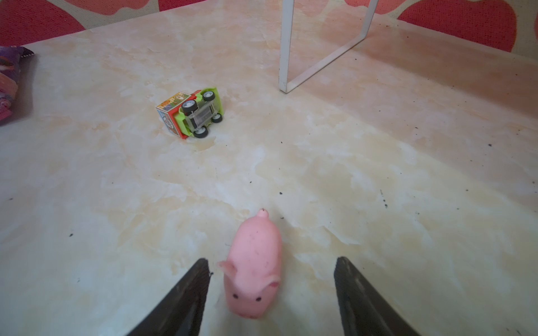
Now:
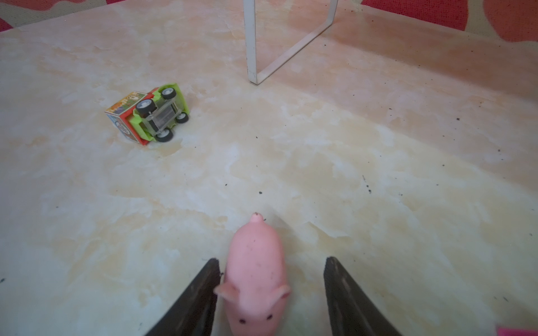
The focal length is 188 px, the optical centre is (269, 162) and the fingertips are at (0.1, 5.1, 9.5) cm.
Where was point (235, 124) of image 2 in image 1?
[263, 128]
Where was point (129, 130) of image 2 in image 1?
[173, 125]
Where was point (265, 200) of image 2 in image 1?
[284, 200]
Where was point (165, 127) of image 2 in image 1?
[202, 125]
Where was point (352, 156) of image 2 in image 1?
[372, 170]
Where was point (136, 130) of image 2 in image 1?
[179, 126]
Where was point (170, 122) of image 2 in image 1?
[207, 121]
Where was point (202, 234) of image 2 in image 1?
[226, 222]
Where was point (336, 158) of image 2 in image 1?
[355, 170]
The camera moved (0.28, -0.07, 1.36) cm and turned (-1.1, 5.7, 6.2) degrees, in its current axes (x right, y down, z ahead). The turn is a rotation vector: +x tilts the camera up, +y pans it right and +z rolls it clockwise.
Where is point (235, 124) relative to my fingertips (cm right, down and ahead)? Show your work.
In image 1: (263, 128)
Lens distortion: small
Without the rotation = (263, 128) rotated by (1.1, -5.7, -6.2) degrees = (240, 126)
Shift in x = 240 - 235 = 5 px, too small to triangulate
Estimated depth: about 17.6 cm
Right of the camera: about -3.2 cm
Down from the camera: about -3.3 cm
From the fingertips = (right, down, depth) - fingertips = (-3.2, -3.3, 17.6) - (0.1, 5.1, 9.5) = (-3.3, -8.4, 8.1) cm
Between the fingers? no
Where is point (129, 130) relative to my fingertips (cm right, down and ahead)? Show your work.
In image 1: (173, 125)
Lens distortion: small
Without the rotation = (173, 125) rotated by (1.1, -5.7, -6.2) degrees = (144, 131)
Shift in x = 144 - 129 = 15 px
Pixels from centre = 144 - 269 = -125 px
Depth = (focal length * move right - pixels from centre * move ahead) / shift = (188 * 0.28 - (-125) * 1.36) / 15 = (52.64 - (-170)) / 15 = 222.64 / 15 = 14.8 cm
Right of the camera: about -11.1 cm
Down from the camera: about -2.3 cm
From the fingertips = (right, down, depth) - fingertips = (-11.1, -2.3, 14.8) - (0.1, 5.1, 9.5) = (-11.2, -7.4, 5.3) cm
Between the fingers? no
